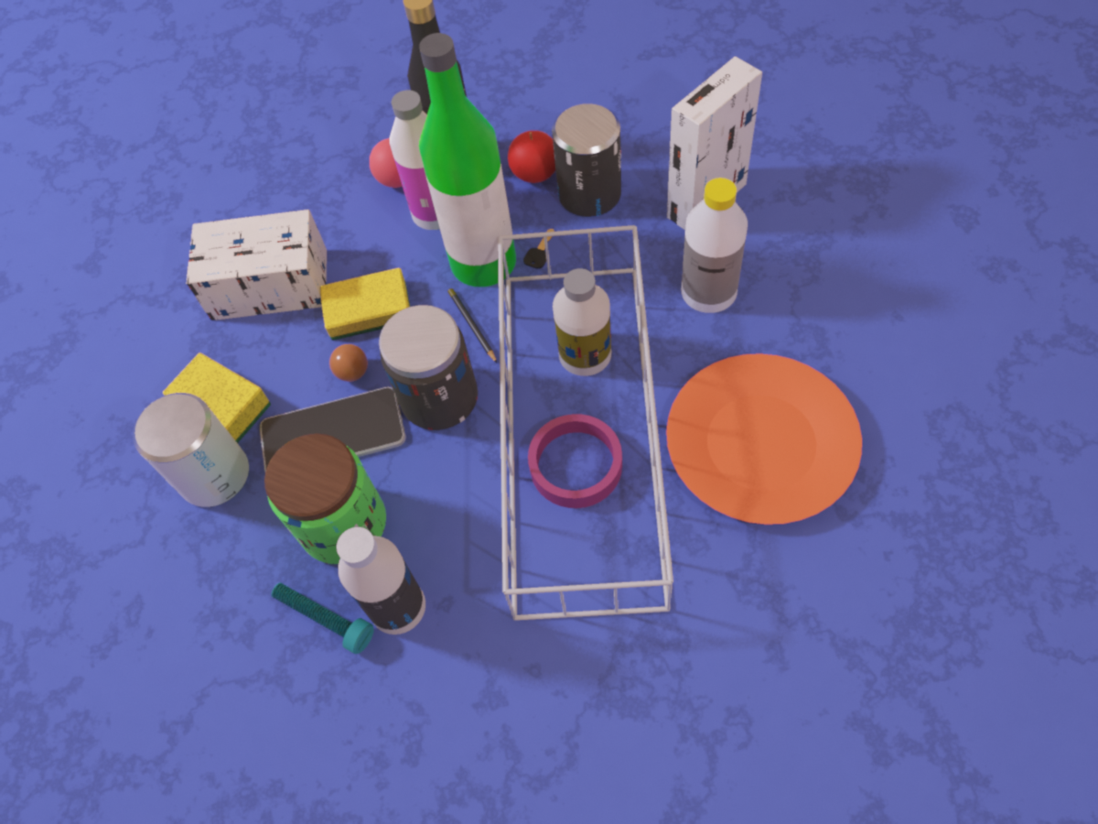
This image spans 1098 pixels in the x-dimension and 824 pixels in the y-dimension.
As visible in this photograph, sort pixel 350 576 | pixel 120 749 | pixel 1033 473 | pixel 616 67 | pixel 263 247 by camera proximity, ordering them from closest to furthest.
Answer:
pixel 350 576
pixel 120 749
pixel 1033 473
pixel 263 247
pixel 616 67

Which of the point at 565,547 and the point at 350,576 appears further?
the point at 565,547

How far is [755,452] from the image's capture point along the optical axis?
955 millimetres

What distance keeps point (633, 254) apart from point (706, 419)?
0.674 feet

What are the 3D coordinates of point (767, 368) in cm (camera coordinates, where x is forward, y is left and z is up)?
(98.9, -22.3, 4.4)

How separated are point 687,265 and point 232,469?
0.50 m

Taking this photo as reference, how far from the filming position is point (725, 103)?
0.97 meters

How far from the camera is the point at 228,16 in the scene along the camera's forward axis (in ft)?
4.42

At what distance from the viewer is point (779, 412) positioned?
3.199 ft

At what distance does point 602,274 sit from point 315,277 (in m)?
0.32

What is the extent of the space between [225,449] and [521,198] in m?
0.46

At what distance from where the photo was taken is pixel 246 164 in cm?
120.6

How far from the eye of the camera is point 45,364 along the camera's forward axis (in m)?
1.08

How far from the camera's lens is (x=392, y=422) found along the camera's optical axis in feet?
3.28

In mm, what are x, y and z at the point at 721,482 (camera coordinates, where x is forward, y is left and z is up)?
(939, -168, -68)

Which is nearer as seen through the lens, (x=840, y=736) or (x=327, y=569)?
(x=840, y=736)

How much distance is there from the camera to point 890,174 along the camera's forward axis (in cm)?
111.9

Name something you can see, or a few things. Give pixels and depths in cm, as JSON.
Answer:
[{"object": "bolt", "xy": [328, 619], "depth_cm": 88.8}]
